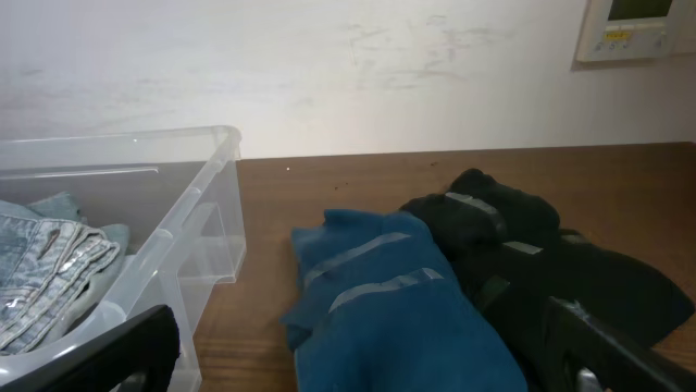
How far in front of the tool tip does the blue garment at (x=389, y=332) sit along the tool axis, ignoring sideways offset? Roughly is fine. About 0.08 metres.
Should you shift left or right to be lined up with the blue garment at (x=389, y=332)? Right.
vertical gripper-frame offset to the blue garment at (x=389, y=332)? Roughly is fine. 0.08 metres down.
